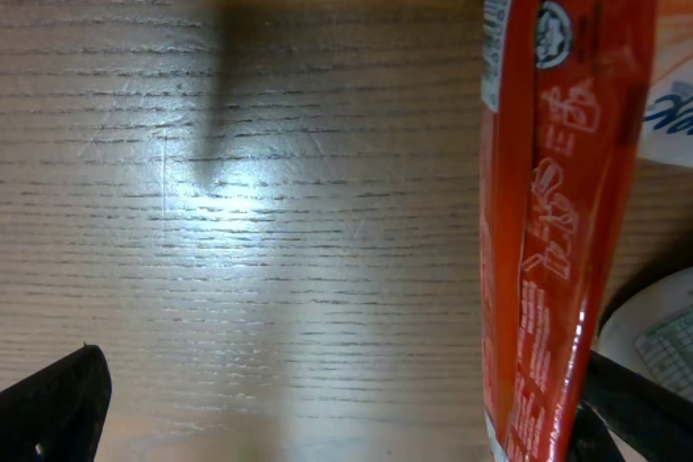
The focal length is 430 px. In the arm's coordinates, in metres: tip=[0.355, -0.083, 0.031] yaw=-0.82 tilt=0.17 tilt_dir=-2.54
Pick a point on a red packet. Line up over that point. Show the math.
Red packet: at (544, 108)
Going straight down, the gripper lands at: (320, 258)
Error right in the image ~ 0.033 m
Error up in the image ~ 0.061 m
Image right, in the arm's axes = (cos(yaw), sin(yaw)) = (cos(-0.82), sin(-0.82)) = (0.682, -0.731)
Image up, in the arm's axes = (-sin(yaw), cos(yaw)) = (0.731, 0.682)
Move = error right * image right + error up * image up = 0.033 * (0.682, -0.731) + 0.061 * (0.731, 0.682) = (0.067, 0.017) m
Goal = tip + move = (0.355, -0.083) + (0.067, 0.017) = (0.422, -0.066) m
Length of the move = sqrt(0.067**2 + 0.017**2) = 0.069 m
Lined up before moving (within 0.02 m)? 0.069 >= 0.02, so no
